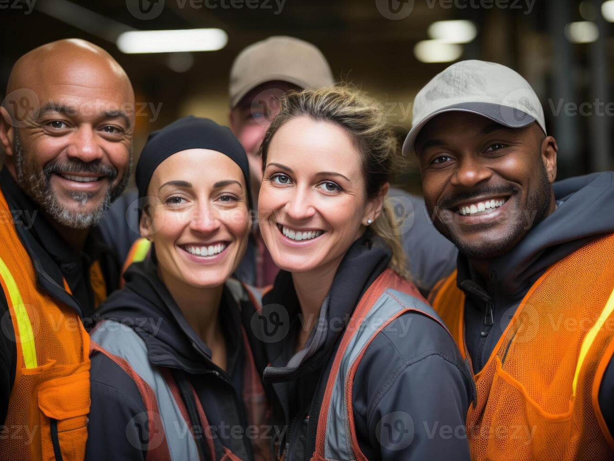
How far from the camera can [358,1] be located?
498 centimetres

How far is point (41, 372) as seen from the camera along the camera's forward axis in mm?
1554

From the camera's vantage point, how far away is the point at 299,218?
5.42 feet

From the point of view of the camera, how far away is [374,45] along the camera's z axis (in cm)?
691

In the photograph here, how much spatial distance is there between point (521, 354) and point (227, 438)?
899mm

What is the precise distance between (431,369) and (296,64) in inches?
68.9

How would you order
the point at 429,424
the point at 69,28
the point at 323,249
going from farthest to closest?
the point at 69,28
the point at 323,249
the point at 429,424

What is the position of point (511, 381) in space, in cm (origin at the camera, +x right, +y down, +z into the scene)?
(53, 39, 148)

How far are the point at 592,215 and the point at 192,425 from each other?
1299 mm

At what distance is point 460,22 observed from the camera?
5.82 meters

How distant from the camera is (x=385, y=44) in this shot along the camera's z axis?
6.89 metres

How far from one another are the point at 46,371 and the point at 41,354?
0.05 m

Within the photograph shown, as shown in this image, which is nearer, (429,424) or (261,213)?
(429,424)

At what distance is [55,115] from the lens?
1879mm

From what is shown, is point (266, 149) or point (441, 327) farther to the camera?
point (266, 149)

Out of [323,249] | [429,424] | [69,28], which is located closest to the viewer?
[429,424]

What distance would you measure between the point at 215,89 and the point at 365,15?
2518mm

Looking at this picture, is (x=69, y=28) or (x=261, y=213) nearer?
(x=261, y=213)

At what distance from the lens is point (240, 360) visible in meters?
2.01

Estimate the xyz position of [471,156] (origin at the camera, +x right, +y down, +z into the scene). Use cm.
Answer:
(50, -22, 172)

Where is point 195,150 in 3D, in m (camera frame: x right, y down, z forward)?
(-0.37, -0.26, 1.86)

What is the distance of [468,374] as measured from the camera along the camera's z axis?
4.95 ft

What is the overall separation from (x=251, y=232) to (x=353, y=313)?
1082mm
